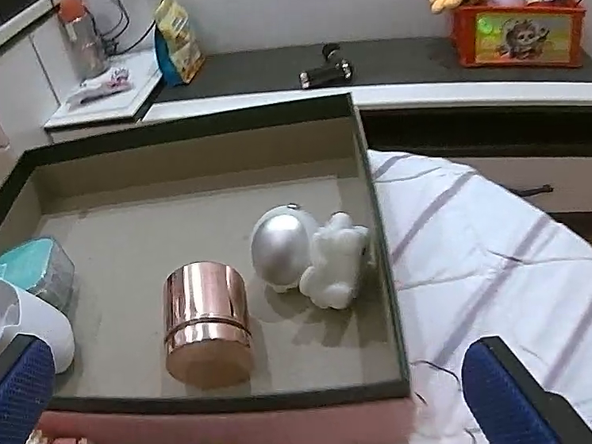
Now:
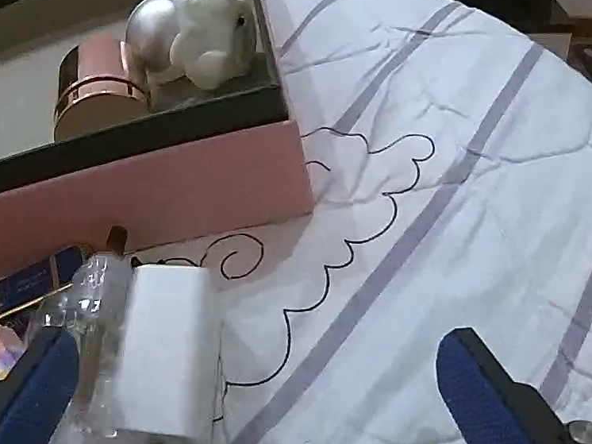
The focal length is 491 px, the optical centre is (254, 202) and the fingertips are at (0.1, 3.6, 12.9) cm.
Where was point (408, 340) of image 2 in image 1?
out of view
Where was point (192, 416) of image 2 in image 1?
out of view
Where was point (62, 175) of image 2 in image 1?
[197, 414]
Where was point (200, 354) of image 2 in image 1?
out of view
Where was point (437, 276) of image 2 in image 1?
out of view
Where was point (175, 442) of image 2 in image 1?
out of view
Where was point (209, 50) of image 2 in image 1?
[336, 283]
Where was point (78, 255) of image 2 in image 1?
out of view
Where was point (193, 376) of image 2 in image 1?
out of view
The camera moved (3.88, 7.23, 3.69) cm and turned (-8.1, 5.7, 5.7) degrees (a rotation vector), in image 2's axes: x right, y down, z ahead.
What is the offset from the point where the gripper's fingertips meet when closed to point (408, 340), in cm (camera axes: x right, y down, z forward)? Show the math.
Match in image 1: out of view, so can't triangulate
Depth ≈ 14.3 cm
Right of the camera ≈ 4.8 cm
Down from the camera ≈ 4.3 cm
From the fingertips = (right, down, depth) − fingertips = (4.8, 4.3, 14.3) − (0.1, 3.6, 12.9) = (4.7, 0.7, 1.4) cm
Between the fingers? maybe
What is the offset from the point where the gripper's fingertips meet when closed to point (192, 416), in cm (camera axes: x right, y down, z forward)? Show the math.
Match in image 1: out of view, so can't triangulate
Depth ≈ 11.8 cm
Right of the camera ≈ -1.6 cm
Down from the camera ≈ 5.5 cm
From the fingertips = (right, down, depth) − fingertips = (-1.6, 5.5, 11.8) − (0.1, 3.6, 12.9) = (-1.7, 1.9, -1.1) cm
Between the fingers? maybe
